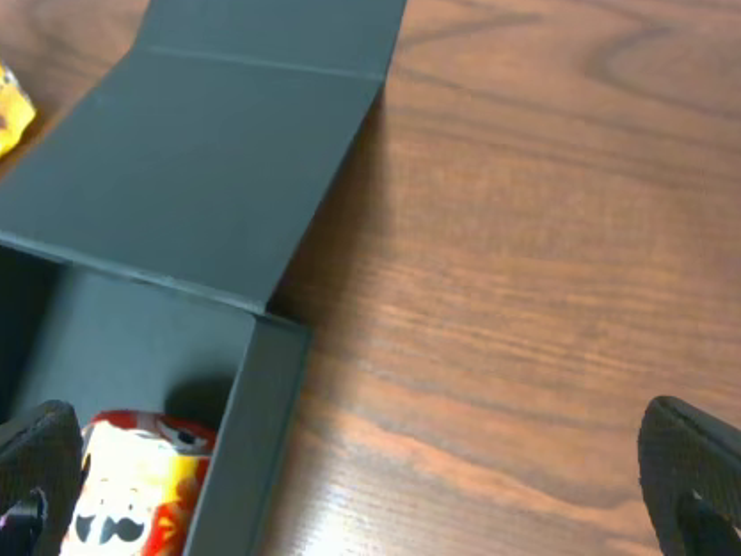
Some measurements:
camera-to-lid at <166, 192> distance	33 cm
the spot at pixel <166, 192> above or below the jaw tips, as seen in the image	above
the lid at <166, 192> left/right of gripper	left
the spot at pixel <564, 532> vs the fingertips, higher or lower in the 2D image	lower
